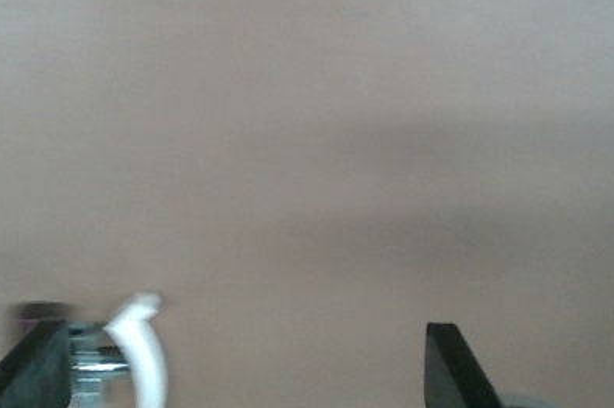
Left or right: where is the white curved clip relative to the jaws? left
fingertips to the white curved clip, forward component along the gripper's pointing direction only? 0.237 meters
